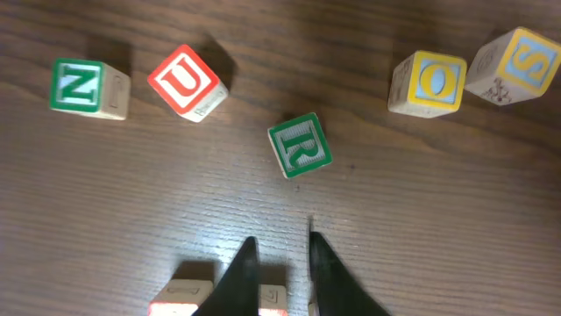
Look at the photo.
1. Suppose I rotate this shot 90° clockwise to make it portrait. Will the block near (184, 80) sit higher or lower in the frame than the green-marked cube near (296, 137)?
higher
2. From the camera's view, which of the two is not the rightmost: the block near (184, 80) or the green-marked cube near (296, 137)?
the block
3. If the items were numbered upward starting from the bottom of the picture, which of the block near (184, 80) or the green-marked cube near (296, 137) gets the larger number?
the block
